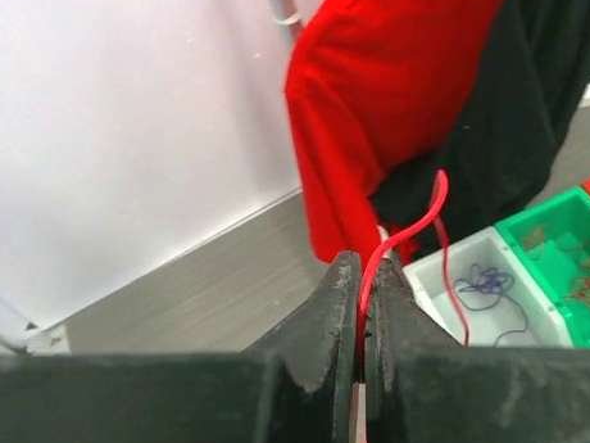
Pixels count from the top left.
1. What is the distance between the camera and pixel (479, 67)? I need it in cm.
43.1 centimetres.
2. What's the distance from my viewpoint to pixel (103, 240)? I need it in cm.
79.2 centimetres.
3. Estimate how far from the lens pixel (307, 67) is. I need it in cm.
45.9 centimetres.
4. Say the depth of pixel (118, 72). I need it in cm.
64.3 centimetres.
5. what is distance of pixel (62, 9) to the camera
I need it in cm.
57.8 centimetres.
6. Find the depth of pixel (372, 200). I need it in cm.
72.2 centimetres.
